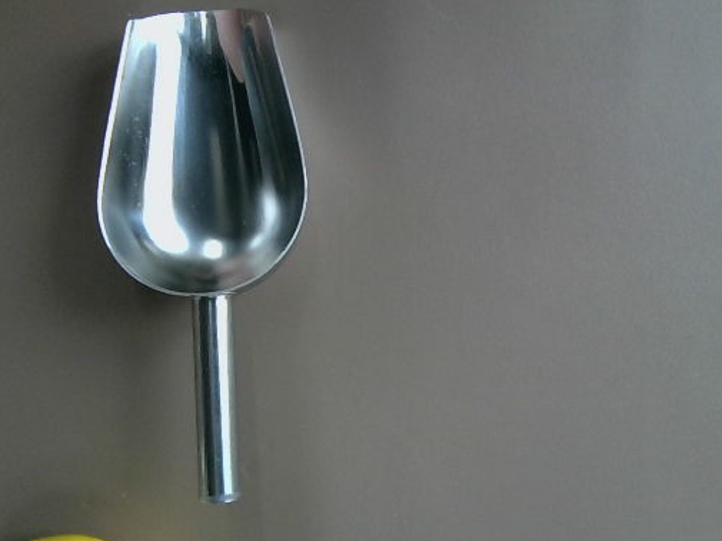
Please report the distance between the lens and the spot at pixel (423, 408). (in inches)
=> 13.7 in or so.
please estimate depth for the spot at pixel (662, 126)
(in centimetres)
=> Approximately 33.4 cm.
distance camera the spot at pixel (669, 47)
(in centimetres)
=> 33.2 cm, roughly.
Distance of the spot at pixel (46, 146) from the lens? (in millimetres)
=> It's 352 mm away.
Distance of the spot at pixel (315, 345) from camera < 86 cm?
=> yes
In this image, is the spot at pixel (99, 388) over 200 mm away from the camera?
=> yes
